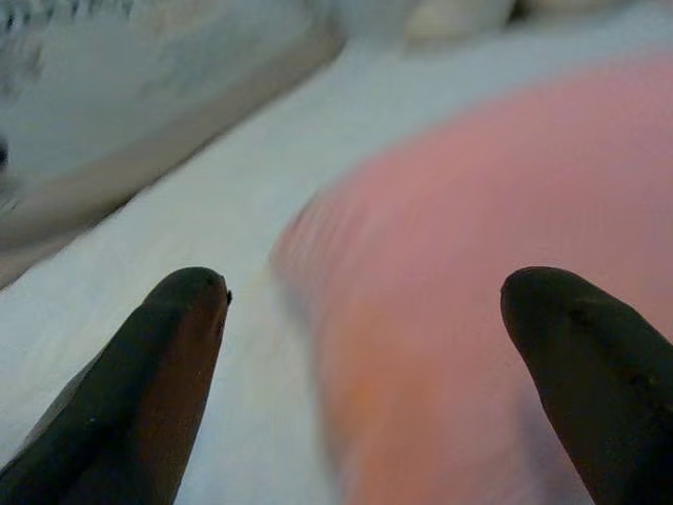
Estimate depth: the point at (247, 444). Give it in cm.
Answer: About 27.1 centimetres.
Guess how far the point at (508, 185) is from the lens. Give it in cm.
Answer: About 18.0 centimetres.
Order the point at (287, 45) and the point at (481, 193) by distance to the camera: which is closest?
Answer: The point at (481, 193).
